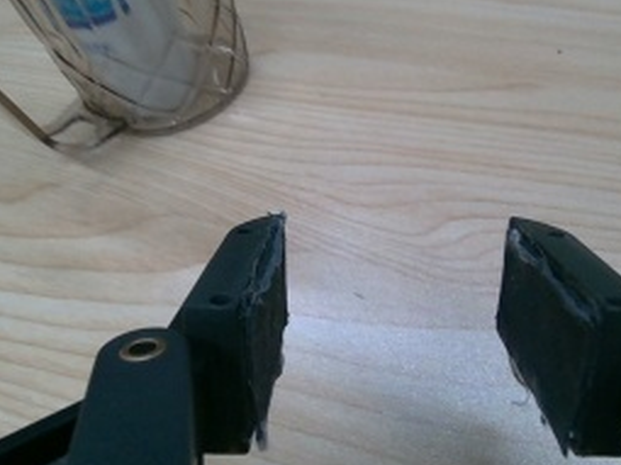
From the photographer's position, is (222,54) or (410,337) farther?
(222,54)

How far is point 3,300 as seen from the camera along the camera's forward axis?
182 mm

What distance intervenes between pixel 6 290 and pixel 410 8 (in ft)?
0.654

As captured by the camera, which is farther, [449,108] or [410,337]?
[449,108]

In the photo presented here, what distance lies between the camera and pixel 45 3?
0.568ft

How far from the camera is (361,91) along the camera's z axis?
0.695ft

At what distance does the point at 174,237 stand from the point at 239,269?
10.5 cm

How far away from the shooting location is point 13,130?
0.240m

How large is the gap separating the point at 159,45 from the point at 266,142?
5.0 cm

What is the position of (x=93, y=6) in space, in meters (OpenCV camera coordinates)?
(-0.068, -0.071, 0.173)

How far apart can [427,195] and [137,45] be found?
0.362ft

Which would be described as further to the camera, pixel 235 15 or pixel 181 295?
pixel 235 15

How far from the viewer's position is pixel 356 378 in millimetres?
141

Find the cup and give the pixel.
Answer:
(130,42)

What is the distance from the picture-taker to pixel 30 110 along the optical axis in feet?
0.805

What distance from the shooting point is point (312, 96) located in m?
0.216

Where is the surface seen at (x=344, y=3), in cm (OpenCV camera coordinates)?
(1.7, -10.9, 25.3)

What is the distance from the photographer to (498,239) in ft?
0.519
